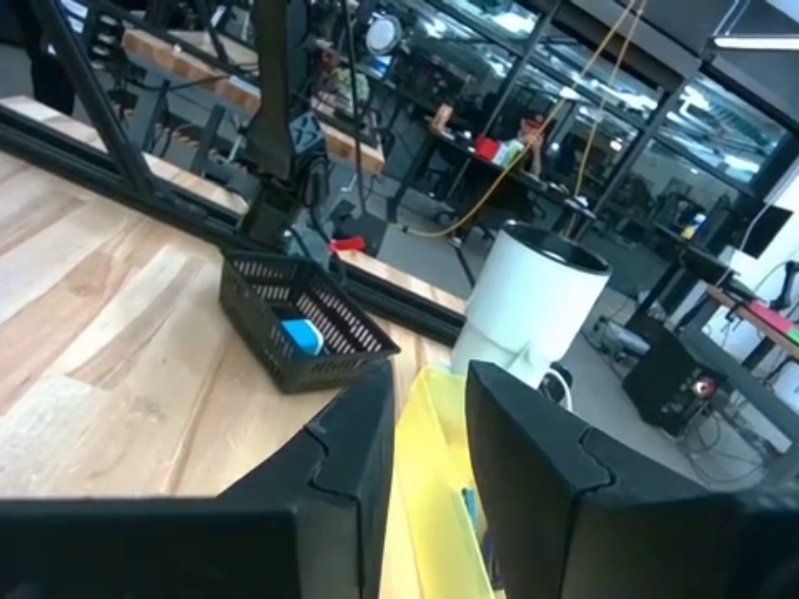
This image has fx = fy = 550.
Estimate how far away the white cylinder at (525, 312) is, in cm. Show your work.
True size ~ 9.7 cm
Edge pixels: (475, 289), (575, 335)
Apparent size = sqrt((575 - 475)**2 + (335 - 289)**2) = 110 px
Distance from the camera = focal length * true size / apparent size = 550 * 9.7 / 110 = 48.5 cm
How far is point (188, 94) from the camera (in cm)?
150.8
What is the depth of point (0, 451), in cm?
28.3
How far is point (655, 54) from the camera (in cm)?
390.2
